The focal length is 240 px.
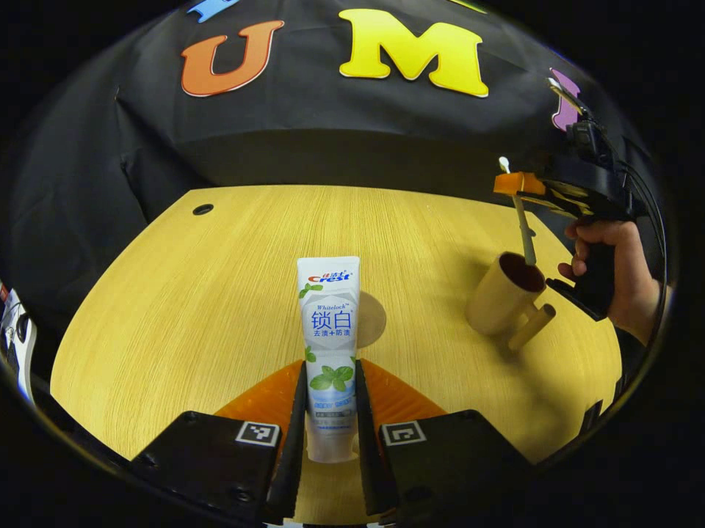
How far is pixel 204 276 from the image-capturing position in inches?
11.86

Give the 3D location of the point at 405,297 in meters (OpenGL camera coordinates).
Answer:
(0.070, -0.050, -0.304)

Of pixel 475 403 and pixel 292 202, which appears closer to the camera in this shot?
pixel 475 403

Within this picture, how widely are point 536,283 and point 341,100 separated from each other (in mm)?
519

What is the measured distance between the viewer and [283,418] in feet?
0.25

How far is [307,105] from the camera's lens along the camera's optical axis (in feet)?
1.31

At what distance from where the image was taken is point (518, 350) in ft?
0.79

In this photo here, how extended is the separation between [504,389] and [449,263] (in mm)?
238

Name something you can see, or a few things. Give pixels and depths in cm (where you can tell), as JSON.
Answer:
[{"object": "desk", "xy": [190, 315], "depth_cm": 24.7}, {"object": "toothpaste", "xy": [329, 331], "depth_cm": 11.9}, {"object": "toothbrush", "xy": [523, 227]}, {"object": "round coaster", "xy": [372, 320], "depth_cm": 27.2}, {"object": "cup", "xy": [502, 296], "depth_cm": 21.9}]

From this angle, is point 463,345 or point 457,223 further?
point 457,223

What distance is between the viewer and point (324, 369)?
11.3cm

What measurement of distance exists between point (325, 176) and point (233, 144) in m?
0.25

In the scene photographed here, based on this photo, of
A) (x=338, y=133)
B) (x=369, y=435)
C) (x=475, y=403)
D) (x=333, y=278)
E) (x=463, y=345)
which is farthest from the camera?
(x=338, y=133)

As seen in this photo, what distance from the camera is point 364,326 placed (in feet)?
0.87

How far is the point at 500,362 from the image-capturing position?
22.8 centimetres

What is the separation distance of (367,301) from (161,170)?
692mm

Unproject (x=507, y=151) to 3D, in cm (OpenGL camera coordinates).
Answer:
(40.3, 33.0, -44.1)

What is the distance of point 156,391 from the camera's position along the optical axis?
15.7 centimetres
